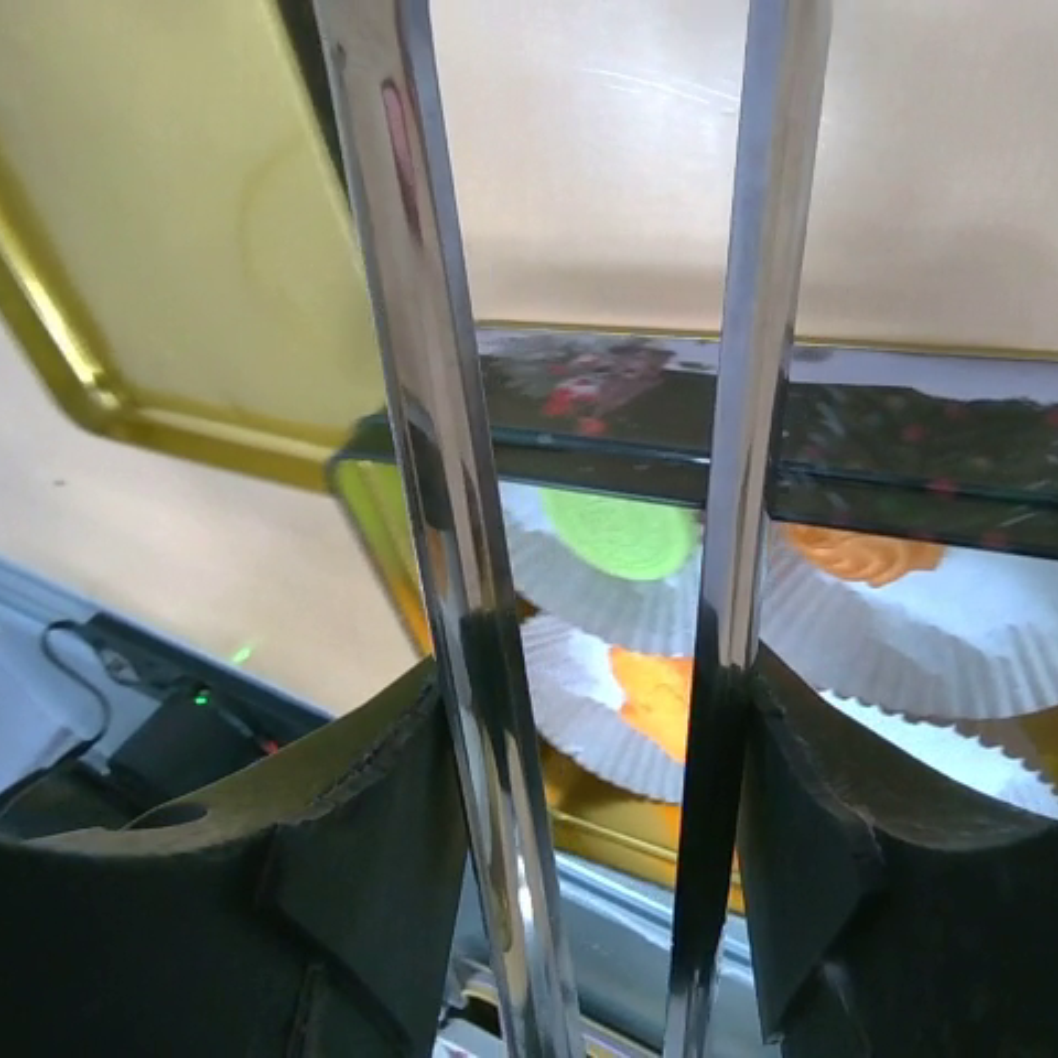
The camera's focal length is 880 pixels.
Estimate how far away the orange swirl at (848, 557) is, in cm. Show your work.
Actual size: about 3.0 cm
Edge pixels: (796, 550), (931, 569)
Size in pixels = sqrt((931 - 796)^2 + (569 - 550)^2) = 136 px
Depth = focal length * actual size / size in pixels = 880 * 3.0 / 136 = 19.4 cm
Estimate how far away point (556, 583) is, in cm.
24.6
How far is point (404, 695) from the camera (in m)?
0.110
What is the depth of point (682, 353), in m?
0.190
